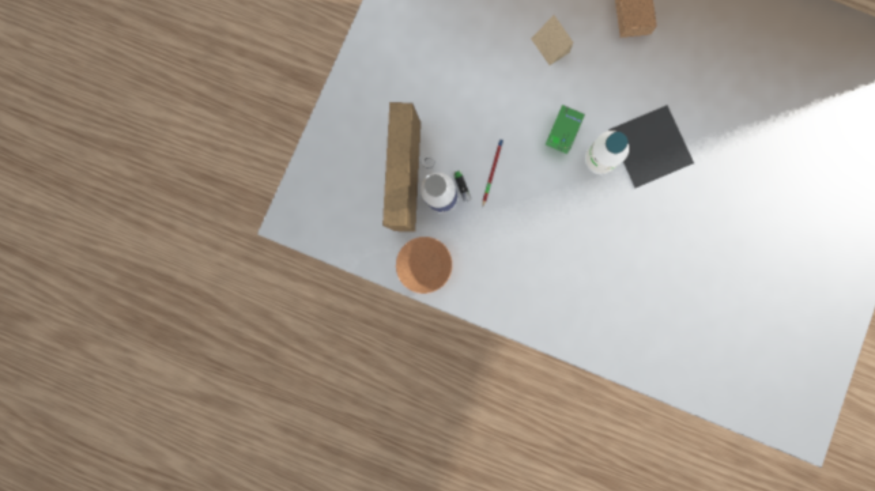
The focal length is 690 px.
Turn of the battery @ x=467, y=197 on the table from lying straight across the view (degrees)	69 deg
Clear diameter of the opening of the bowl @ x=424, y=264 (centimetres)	8.5 centimetres
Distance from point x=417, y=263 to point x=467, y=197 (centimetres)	13.0 centimetres
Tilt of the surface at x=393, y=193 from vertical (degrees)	90 deg
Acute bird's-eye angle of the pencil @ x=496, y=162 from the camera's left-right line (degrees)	74 deg
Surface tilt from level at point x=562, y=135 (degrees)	1 deg
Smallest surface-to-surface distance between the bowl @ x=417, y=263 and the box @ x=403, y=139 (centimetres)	1.2 centimetres
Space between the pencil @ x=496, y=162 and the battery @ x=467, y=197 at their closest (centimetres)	1.6 centimetres
